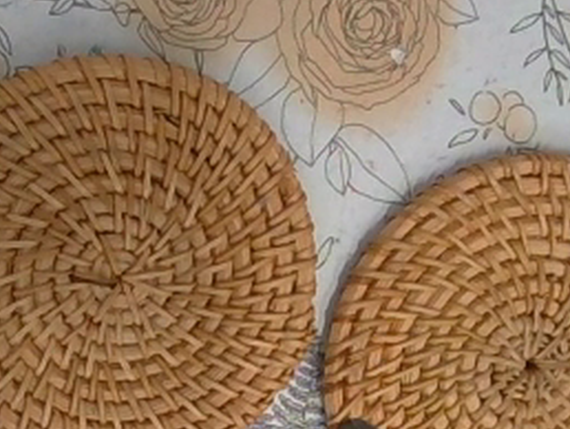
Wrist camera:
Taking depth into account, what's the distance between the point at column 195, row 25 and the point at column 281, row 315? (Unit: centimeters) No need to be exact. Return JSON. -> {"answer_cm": 7}
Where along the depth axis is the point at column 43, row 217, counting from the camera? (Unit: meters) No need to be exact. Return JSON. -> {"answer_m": 0.19}
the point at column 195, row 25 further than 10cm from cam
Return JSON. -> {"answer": true}
